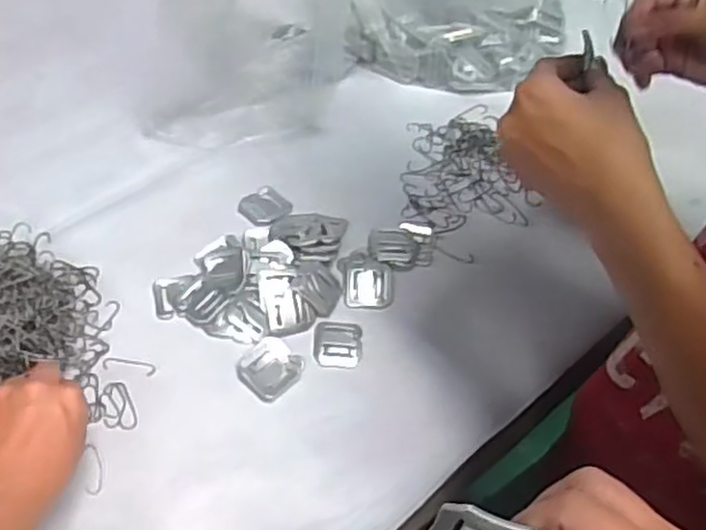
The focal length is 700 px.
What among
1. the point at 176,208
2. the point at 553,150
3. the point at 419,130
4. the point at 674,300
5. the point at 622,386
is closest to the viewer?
the point at 674,300

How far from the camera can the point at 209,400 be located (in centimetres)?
54.8

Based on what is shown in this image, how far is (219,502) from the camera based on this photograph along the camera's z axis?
19.85 inches

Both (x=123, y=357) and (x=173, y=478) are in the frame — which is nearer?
(x=173, y=478)

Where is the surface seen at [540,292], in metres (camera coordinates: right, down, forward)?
(0.171, 0.027, 0.647)

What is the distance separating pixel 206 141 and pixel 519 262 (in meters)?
0.331

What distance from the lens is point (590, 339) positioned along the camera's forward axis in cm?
60.9

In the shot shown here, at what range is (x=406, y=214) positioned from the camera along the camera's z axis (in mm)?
690

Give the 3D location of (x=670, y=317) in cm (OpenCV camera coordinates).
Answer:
(15.2, 2.6, 34.0)

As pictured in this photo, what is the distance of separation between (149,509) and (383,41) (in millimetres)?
550

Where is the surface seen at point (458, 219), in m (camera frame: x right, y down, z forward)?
(0.102, -0.042, 0.693)

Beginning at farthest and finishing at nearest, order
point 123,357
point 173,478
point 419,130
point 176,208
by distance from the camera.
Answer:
point 419,130
point 176,208
point 123,357
point 173,478

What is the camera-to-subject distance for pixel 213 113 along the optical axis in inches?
29.17

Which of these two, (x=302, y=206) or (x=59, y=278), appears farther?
(x=302, y=206)

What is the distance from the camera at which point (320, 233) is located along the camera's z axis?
25.11 inches

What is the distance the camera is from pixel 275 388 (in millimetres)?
557

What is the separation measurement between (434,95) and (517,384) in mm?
361

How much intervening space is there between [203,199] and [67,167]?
0.454 ft

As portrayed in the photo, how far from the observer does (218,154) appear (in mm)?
713

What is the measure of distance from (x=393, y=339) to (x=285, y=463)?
0.473ft

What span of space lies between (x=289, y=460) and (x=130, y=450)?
0.395ft

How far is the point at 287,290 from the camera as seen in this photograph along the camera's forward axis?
0.593 meters

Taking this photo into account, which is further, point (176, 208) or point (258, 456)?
point (176, 208)
